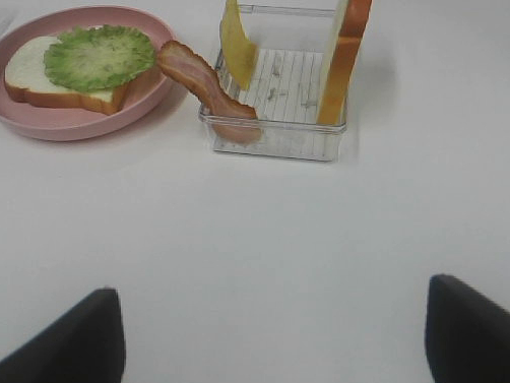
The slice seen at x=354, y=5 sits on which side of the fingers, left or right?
Right
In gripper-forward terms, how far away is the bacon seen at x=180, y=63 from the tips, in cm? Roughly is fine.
About 36 cm
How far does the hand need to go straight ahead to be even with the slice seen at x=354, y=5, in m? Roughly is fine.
About 0.35 m
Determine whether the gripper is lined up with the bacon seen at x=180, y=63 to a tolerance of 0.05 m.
No
